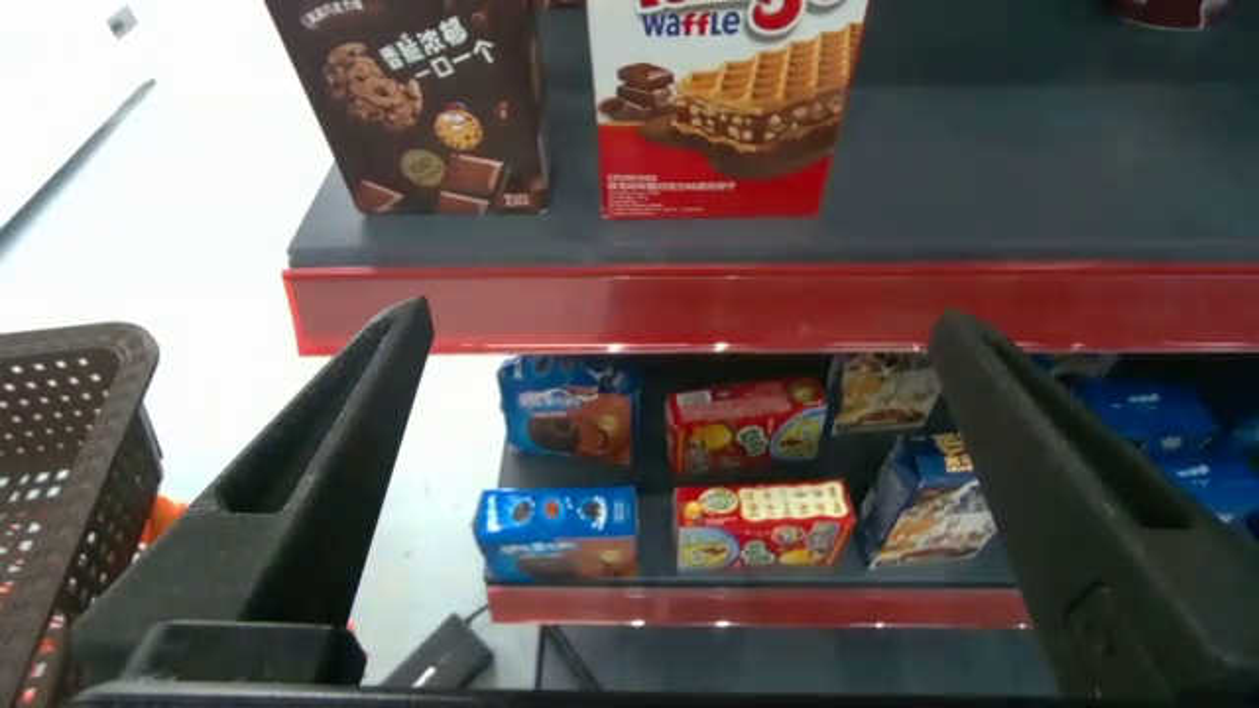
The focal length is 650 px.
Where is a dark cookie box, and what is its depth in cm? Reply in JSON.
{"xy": [418, 69], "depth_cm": 23.2}
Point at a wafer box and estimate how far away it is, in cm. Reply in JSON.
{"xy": [722, 75], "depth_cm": 22.5}
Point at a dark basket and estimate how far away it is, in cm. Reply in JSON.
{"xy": [67, 533], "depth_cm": 27.5}
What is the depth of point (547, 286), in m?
0.268
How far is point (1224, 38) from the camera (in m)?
0.393
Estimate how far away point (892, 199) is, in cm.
29.2
